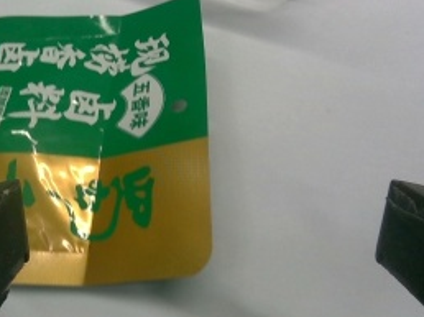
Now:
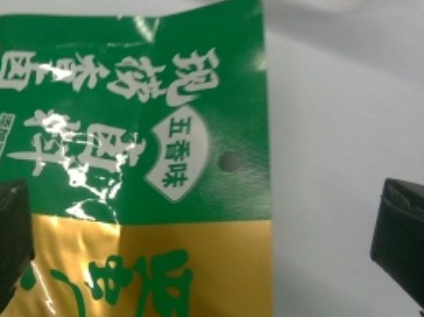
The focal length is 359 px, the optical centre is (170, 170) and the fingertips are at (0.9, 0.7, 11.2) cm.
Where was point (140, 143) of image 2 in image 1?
[112, 103]
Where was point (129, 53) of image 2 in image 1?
[100, 41]
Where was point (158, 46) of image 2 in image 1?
[122, 36]
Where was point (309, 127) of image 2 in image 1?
[242, 91]
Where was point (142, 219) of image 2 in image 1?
[115, 151]
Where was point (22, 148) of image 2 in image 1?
[19, 109]
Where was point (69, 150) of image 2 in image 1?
[57, 109]
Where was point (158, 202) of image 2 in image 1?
[127, 139]
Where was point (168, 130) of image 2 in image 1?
[133, 92]
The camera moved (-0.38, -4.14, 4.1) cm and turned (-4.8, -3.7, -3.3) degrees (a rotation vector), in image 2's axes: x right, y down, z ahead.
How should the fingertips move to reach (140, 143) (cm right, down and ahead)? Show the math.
In image 1: (112, 103)
Lens distortion: small
With the camera's turn undone = (112, 103) rotated by (4.8, 3.7, 3.3) degrees = (140, 69)
Disparity in y = 69 - 143 = -74 px
Pixels from centre = 69 - 170 = -101 px
Depth = (focal length * move down - pixels from centre * move ahead) / disparity = (359 * (-4.14) - (-101) * 4.1) / (-74) = (-1486.26 - (-414.1)) / (-74) = -1072.16 / (-74) = 14.5 cm
Right of the camera = (x - centre x) * depth / focal length = (140 - 170) * 14.5 / 359 = -1.2 cm
Down from the camera = (y - centre y) * depth / focal length = (143 - 170) * 14.5 / 359 = -1.1 cm
From the fingertips = (right, down, depth) - fingertips = (-1.2, -1.1, 14.5) - (0.9, 0.7, 11.2) = (-2.1, -1.8, 3.3) cm
Between the fingers? no
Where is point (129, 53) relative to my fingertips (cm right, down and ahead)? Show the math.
In image 1: (100, 41)
Lens distortion: small
With the camera's turn undone = (100, 41) rotated by (4.8, 3.7, 3.3) degrees = (130, 4)
Disparity in y = 4 - 53 = -49 px
Pixels from centre = 4 - 170 = -166 px
Depth = (focal length * move down - pixels from centre * move ahead) / disparity = (359 * (-4.14) - (-166) * 4.1) / (-49) = (-1486.26 - (-680.6)) / (-49) = -805.66 / (-49) = 16.4 cm
Right of the camera = (x - centre x) * depth / focal length = (129 - 170) * 16.4 / 359 = -1.9 cm
Down from the camera = (y - centre y) * depth / focal length = (53 - 170) * 16.4 / 359 = -5.3 cm
From the fingertips = (right, down, depth) - fingertips = (-1.9, -5.3, 16.4) - (0.9, 0.7, 11.2) = (-2.8, -6.0, 5.2) cm
Between the fingers? no
